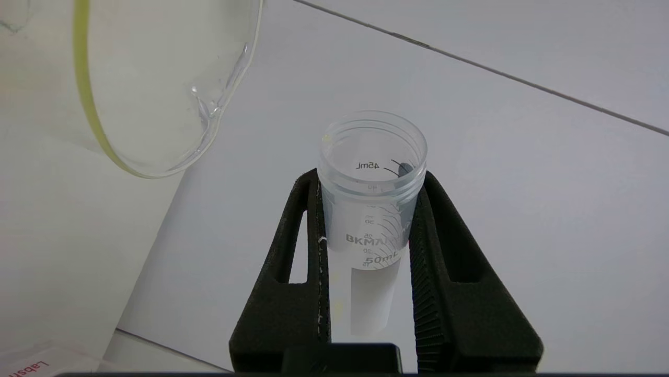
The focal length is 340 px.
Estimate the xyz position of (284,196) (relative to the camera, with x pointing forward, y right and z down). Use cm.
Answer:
(36.0, -5.5, 0.3)

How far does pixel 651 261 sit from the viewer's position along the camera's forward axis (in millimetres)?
368

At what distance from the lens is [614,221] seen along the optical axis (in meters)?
0.37

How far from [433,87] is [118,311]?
0.39 metres

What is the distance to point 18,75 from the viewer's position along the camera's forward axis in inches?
5.94

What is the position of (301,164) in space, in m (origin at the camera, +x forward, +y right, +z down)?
(0.365, -0.038, -0.031)

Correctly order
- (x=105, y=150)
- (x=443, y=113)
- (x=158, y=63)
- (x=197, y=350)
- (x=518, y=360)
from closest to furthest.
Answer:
(x=518, y=360) < (x=105, y=150) < (x=158, y=63) < (x=197, y=350) < (x=443, y=113)

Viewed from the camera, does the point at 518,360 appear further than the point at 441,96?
No

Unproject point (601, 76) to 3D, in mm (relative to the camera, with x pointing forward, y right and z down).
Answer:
(388, 305, -134)

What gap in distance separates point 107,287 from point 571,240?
453 millimetres

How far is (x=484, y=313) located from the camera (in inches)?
3.96

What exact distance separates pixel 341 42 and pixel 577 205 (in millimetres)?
319

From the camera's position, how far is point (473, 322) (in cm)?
9.8

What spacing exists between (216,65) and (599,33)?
432 millimetres

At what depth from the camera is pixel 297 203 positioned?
158mm

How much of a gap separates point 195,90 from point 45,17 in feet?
0.51

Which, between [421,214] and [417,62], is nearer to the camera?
[421,214]

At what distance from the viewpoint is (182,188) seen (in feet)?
1.16

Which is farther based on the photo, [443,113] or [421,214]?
[443,113]

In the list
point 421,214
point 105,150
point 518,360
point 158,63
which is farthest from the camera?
point 158,63

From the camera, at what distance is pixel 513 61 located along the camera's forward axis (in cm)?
38.8

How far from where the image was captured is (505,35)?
391 mm

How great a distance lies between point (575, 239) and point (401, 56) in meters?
0.28
